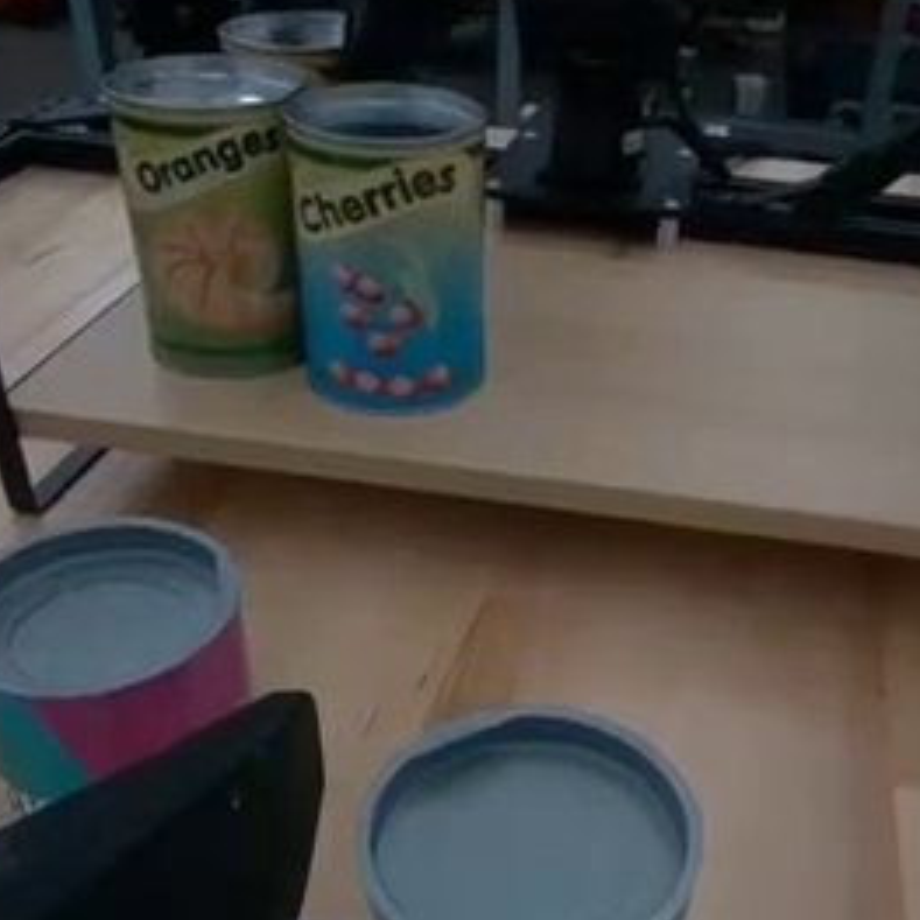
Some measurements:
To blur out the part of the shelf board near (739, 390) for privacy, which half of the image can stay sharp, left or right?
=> left
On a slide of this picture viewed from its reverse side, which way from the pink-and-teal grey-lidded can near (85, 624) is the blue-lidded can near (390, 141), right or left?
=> left
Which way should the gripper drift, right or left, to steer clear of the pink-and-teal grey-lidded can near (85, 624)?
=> right
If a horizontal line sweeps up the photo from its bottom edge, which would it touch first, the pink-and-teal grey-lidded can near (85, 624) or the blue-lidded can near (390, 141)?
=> the pink-and-teal grey-lidded can
